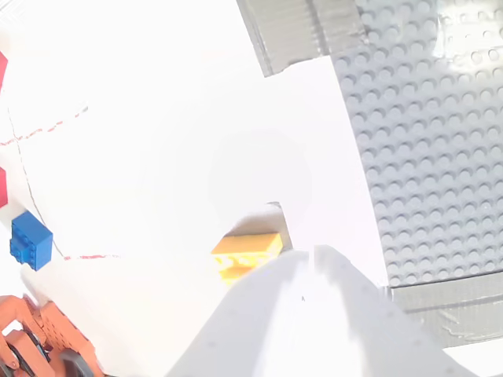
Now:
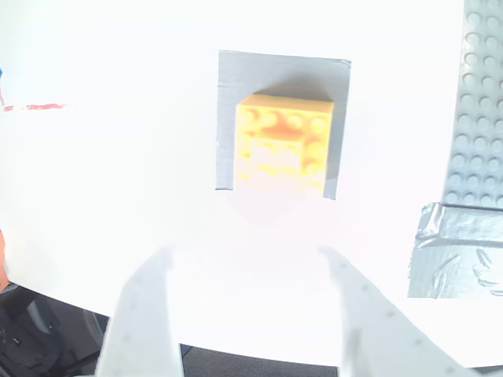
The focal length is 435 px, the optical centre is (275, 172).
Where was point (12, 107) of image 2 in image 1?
[69, 257]
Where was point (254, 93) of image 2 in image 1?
[224, 236]
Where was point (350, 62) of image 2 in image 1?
[279, 203]
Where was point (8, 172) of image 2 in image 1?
[82, 301]
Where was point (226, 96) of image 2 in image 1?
[207, 240]
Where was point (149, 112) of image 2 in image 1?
[163, 257]
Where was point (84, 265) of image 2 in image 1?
[156, 360]
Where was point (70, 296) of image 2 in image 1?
out of view
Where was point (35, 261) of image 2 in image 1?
[121, 360]
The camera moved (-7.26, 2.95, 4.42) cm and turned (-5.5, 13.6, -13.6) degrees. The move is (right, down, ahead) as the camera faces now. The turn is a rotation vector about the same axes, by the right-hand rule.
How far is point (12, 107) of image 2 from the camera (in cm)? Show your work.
Same point in image 1: (69, 257)
Lens distortion: too large to triangulate
Estimated depth ≈ 18.9 cm
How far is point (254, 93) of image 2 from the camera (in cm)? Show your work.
Same point in image 1: (224, 236)
Lens distortion: small
Without the rotation = (224, 236) rotated by (5.5, -13.6, 13.6) degrees = (106, 169)
Parallax in x = 106 − 254 = -148 px
Pixels from centre = 106 − 275 = -169 px
Depth = (focal length × move right − pixels from centre × move ahead) / parallax = (435 × (-7.26) − (-169) × 4.42) / (-148) = (-3158.1 − (-746.98)) / (-148) = -2411.12 / (-148) = 16.3 cm
